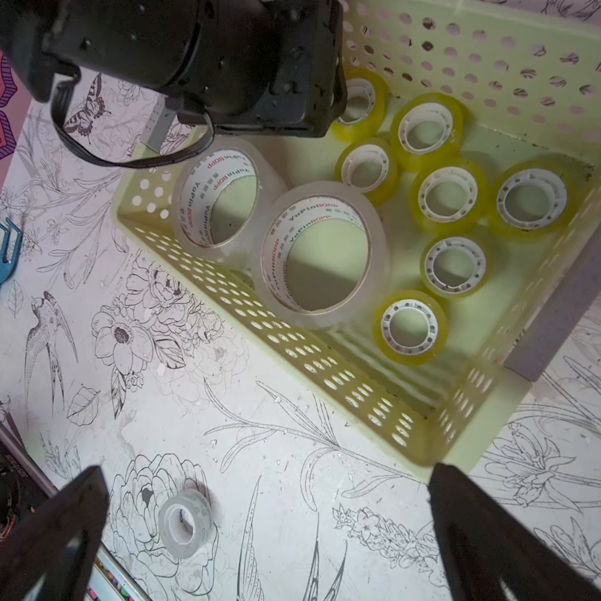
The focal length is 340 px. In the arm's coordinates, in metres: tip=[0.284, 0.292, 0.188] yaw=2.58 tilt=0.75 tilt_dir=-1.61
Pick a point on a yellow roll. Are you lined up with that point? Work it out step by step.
Yellow roll: at (416, 351)
Where the gripper would land if it went straight down: (346, 427)
Gap right in the picture ≈ 0.035 m
Gap up in the picture ≈ 0.038 m
Picture right, in the arm's axes = (cos(yaw), sin(yaw)) = (cos(2.58), sin(2.58)) = (-0.846, 0.533)
Picture up, in the arm's axes = (-sin(yaw), cos(yaw)) = (-0.533, -0.846)
Move = gap right × picture right + gap up × picture up = 0.035 × (-0.846, 0.533) + 0.038 × (-0.533, -0.846) = (-0.050, -0.013) m
Goal = tip + move = (0.284, 0.292) + (-0.050, -0.013) = (0.234, 0.279) m
Distance to move = √((-0.050)² + (-0.013)²) = 0.052 m
Lined up (within 0.02 m)? 0.052 ≥ 0.02, so no
